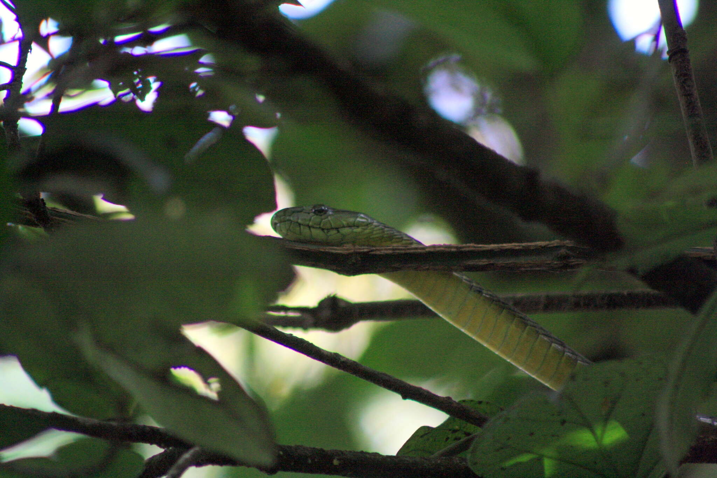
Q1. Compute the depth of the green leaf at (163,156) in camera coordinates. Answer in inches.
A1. 8.1

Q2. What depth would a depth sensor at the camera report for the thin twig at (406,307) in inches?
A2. 15.0

